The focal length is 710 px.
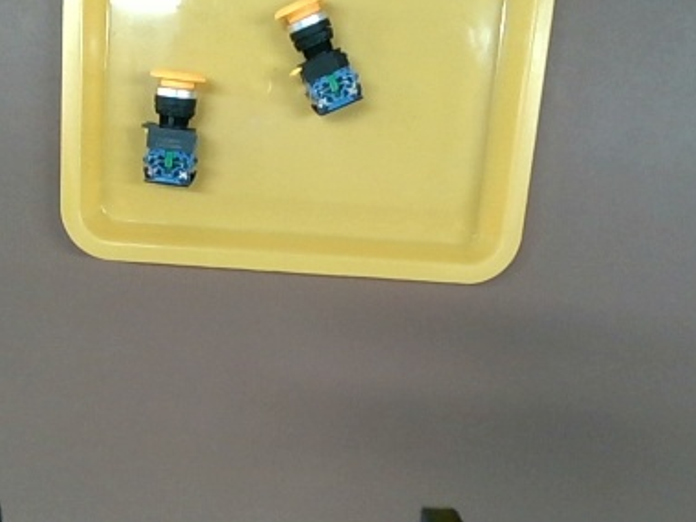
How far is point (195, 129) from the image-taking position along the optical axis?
51.2cm

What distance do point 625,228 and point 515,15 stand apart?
0.596ft

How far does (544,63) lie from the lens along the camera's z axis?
1.698ft

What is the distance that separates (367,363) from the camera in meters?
0.56

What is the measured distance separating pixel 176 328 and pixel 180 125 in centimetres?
15.8

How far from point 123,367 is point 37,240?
0.12m

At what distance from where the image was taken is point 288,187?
0.53 meters

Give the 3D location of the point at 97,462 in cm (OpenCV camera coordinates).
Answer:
(-20.3, 16.4, 55.5)

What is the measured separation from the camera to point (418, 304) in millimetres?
560

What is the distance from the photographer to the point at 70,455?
21.68 inches

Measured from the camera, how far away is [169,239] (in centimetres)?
51.7

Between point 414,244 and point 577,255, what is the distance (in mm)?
126

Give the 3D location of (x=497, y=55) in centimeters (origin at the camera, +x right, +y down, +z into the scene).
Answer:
(10.7, -14.9, 53.0)

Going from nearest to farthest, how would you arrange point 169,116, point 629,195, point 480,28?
point 169,116, point 480,28, point 629,195

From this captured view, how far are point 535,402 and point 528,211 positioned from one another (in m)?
0.15

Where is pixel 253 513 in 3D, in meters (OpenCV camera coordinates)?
(-0.078, 0.209, 0.578)

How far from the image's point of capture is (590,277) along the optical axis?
1.876 ft

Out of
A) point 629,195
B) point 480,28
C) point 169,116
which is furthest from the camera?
point 629,195

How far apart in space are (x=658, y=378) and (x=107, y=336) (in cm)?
43.9

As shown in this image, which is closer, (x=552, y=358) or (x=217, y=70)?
(x=217, y=70)

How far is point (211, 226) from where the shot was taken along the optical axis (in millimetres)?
530

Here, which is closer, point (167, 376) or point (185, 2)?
point (185, 2)

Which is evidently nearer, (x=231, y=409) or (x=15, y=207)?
(x=15, y=207)
